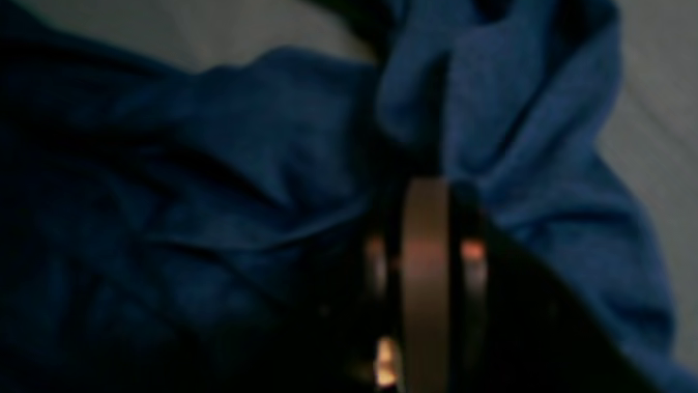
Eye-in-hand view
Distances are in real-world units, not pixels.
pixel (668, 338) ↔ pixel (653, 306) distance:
1 cm.
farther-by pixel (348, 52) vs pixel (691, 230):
8 cm.
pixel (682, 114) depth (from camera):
15 cm.
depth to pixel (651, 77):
16 cm.
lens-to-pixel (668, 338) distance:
14 cm.
